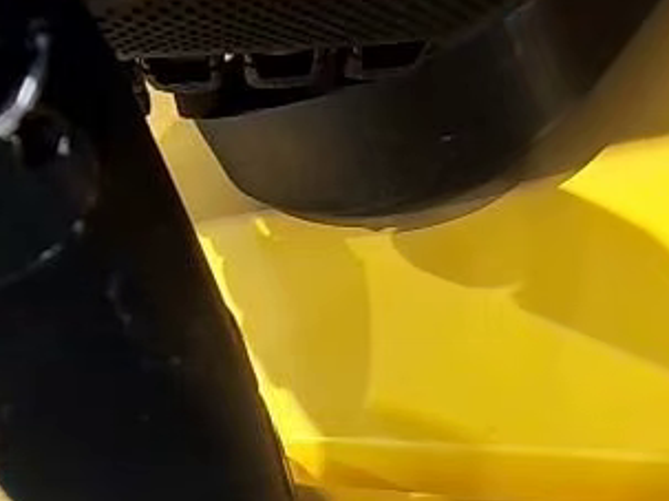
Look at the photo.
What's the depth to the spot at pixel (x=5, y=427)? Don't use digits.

seven centimetres

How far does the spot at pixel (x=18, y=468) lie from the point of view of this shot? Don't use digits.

seven centimetres

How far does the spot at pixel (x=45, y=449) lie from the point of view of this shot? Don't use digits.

seven centimetres

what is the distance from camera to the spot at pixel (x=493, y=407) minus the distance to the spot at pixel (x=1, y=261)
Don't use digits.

seven centimetres

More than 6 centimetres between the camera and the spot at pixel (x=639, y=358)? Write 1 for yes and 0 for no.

1

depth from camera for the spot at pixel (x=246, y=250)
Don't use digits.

twenty-two centimetres

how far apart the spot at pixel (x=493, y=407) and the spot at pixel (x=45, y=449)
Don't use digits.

eight centimetres

